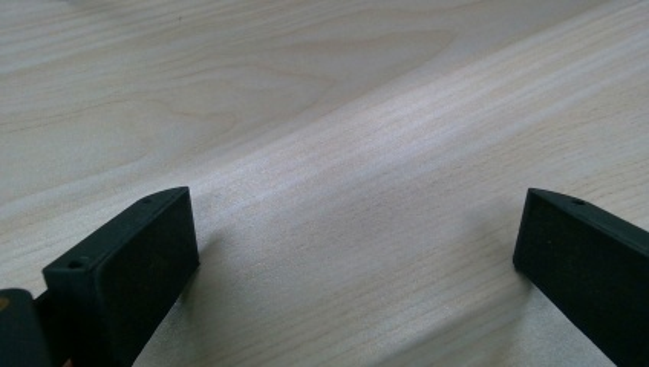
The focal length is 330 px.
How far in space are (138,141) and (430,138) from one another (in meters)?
0.145

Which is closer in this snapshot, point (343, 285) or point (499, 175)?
point (343, 285)

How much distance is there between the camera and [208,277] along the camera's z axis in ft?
0.431

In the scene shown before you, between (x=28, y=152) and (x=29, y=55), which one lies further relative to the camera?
(x=29, y=55)

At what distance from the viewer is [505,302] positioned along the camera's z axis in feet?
0.417

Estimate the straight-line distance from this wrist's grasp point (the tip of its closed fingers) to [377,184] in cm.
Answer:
4.2

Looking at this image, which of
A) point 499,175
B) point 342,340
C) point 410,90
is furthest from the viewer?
point 410,90

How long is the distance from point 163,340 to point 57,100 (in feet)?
0.487

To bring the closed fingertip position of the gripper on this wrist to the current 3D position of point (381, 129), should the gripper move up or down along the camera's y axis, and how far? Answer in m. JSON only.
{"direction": "up", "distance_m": 0.034}

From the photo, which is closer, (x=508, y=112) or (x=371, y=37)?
(x=508, y=112)

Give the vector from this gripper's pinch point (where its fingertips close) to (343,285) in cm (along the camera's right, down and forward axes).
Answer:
(-0.3, 3.3, 1.8)

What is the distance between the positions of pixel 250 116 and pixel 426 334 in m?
0.127

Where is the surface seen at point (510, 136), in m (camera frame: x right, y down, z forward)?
(0.094, -0.023, 0.165)

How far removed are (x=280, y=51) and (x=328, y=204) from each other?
0.102m

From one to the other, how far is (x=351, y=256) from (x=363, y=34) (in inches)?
5.42

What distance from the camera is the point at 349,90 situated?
0.179 metres

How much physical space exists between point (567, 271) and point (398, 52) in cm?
14.9

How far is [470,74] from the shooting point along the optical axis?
0.185m

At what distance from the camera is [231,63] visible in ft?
0.621

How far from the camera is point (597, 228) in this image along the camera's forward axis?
7.3 centimetres

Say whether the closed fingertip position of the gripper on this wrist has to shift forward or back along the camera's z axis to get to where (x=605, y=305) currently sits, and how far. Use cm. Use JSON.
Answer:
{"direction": "back", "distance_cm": 4.0}

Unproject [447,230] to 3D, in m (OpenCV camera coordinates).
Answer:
(0.053, 0.020, 0.141)

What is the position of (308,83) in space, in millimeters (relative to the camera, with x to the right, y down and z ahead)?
(-8, -55, 182)

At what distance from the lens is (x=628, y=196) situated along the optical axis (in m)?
0.149

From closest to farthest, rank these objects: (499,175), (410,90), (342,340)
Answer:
(342,340) < (499,175) < (410,90)

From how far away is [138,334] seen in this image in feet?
0.241

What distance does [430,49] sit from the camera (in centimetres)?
19.5
